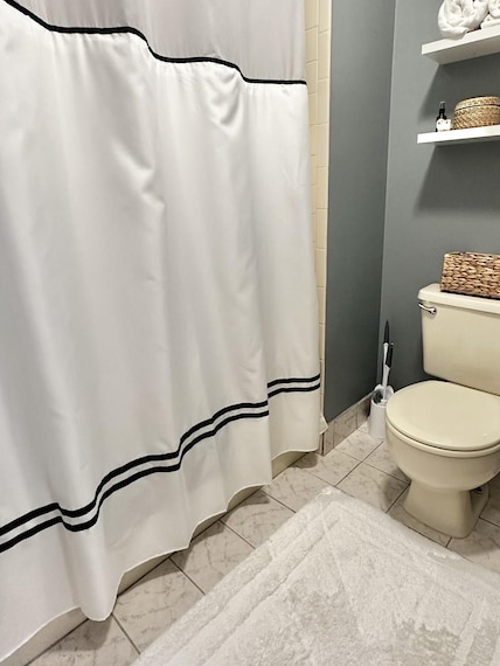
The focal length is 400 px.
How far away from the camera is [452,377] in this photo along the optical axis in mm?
1516

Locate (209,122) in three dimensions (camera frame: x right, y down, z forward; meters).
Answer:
(-0.11, -0.57, 1.01)

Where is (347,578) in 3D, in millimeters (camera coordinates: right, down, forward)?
(280, 684, 1223)

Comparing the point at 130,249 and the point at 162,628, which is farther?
the point at 162,628

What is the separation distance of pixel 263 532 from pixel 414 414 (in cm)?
63

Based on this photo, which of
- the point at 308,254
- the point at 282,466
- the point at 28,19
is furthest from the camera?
the point at 282,466

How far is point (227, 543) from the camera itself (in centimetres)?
137

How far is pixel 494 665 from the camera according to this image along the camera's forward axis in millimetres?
1006

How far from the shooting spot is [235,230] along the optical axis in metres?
1.12

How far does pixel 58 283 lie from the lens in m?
0.83

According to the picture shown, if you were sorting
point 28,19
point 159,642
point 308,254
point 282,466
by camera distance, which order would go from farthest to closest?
point 282,466
point 308,254
point 159,642
point 28,19

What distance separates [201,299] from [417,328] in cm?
111

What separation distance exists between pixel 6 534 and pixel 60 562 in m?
0.17

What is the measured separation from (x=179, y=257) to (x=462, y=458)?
3.16 feet

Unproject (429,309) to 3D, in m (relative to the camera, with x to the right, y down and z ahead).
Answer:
(0.68, -0.10, 1.50)

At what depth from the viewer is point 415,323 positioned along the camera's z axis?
70.1 inches

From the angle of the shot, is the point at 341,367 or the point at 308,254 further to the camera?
the point at 341,367

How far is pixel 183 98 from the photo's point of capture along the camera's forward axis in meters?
0.96

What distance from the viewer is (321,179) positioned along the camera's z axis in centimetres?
140

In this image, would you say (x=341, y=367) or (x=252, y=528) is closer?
(x=252, y=528)

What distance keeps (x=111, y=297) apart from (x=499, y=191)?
1421mm

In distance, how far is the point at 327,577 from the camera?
123 cm

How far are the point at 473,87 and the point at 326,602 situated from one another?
1.76 metres
